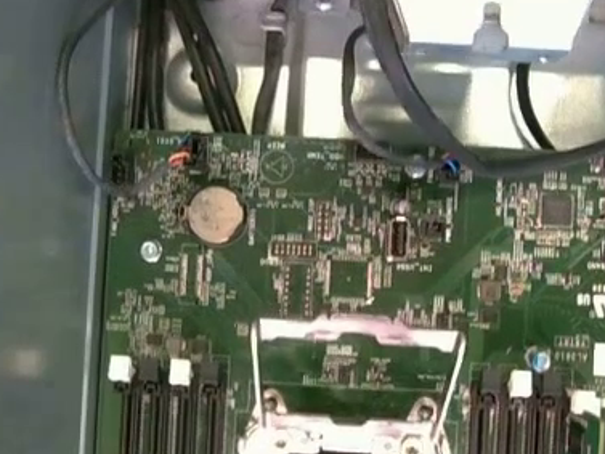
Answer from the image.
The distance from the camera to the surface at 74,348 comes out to 21.7 cm.
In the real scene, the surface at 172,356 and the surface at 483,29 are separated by 15.2 cm, point to point.
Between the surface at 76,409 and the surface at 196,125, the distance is 11.3 cm.
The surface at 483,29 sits 15.1 cm from the camera.
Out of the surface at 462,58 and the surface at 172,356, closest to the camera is the surface at 462,58.
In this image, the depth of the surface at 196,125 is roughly 25.2 cm.
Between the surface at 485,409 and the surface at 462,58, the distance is 12.5 cm.
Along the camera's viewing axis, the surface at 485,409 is 22.0 cm out.
